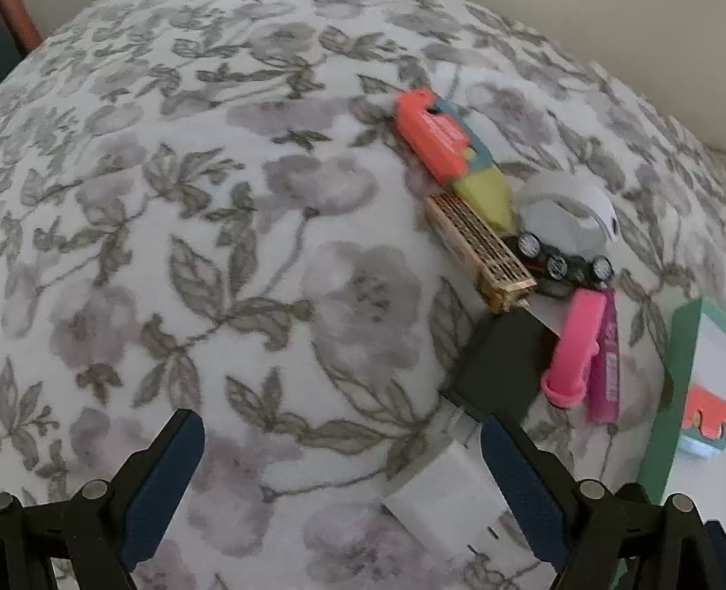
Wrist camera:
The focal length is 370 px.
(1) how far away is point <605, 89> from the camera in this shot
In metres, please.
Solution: 0.266 metres
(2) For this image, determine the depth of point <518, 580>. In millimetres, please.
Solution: 137 millimetres
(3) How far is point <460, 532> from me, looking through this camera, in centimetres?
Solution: 12.6 centimetres
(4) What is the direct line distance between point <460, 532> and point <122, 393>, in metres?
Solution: 0.180 metres
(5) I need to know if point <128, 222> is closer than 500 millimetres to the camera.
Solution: yes
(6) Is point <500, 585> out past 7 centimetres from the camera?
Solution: yes
